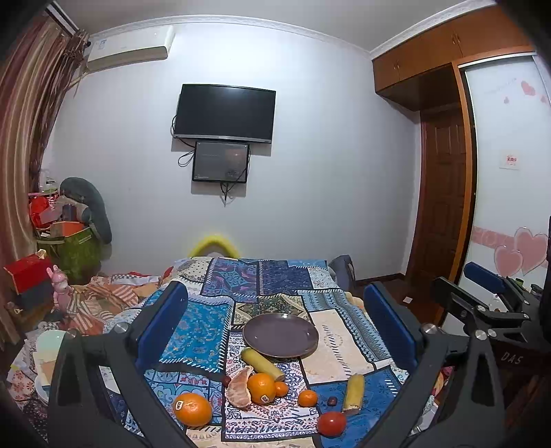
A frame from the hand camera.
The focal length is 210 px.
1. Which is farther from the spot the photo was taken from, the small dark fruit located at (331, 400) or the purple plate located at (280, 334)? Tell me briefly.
The purple plate is further away.
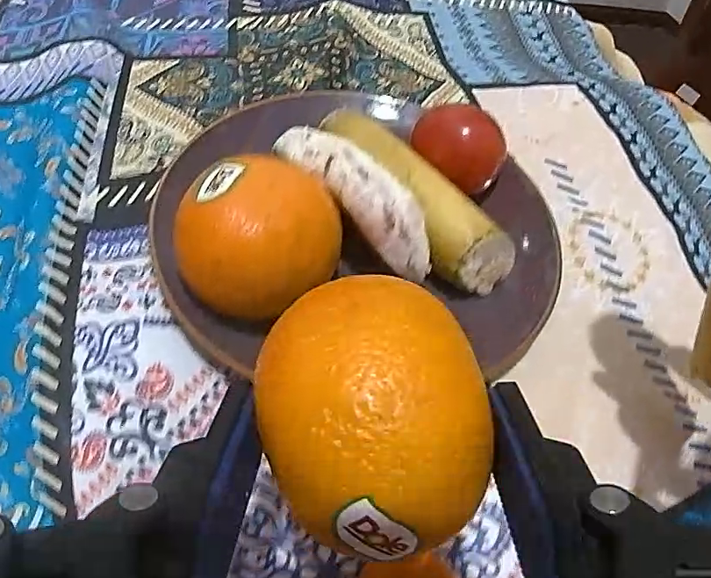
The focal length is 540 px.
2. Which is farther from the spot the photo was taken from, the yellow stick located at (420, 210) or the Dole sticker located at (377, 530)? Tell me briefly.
The yellow stick is further away.
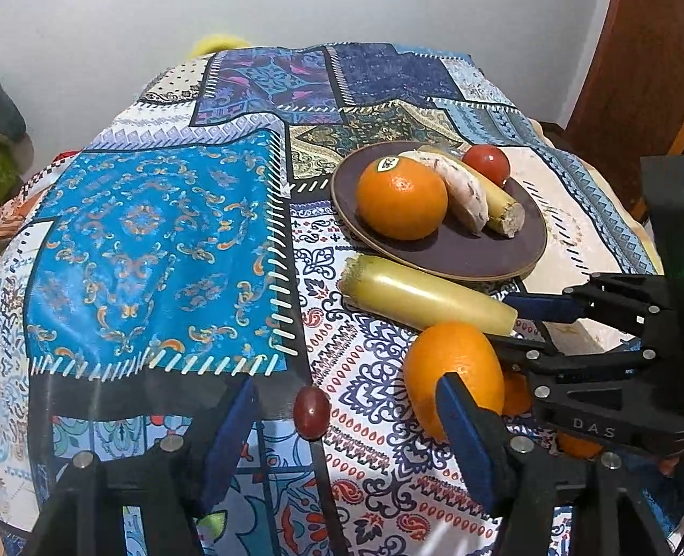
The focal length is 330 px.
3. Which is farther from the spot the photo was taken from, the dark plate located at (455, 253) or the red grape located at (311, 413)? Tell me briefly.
The dark plate is further away.
